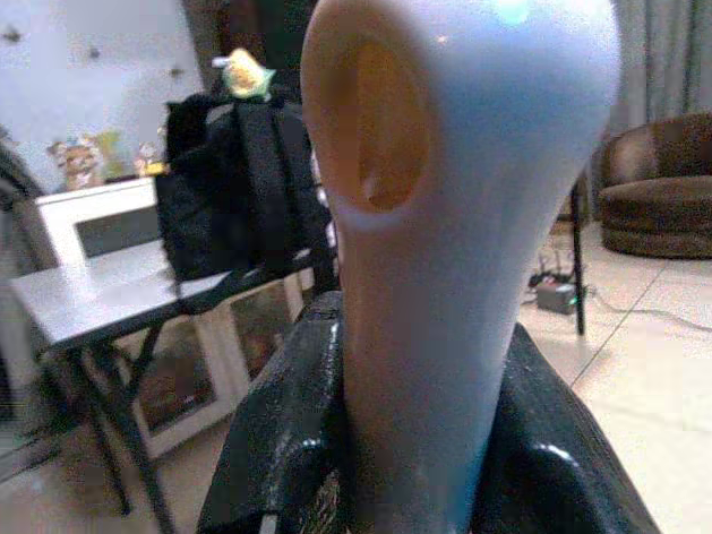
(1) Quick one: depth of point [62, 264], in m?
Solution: 1.189 m
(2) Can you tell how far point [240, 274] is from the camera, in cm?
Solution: 83.0 cm
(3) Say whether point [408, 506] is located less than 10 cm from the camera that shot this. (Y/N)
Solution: Y
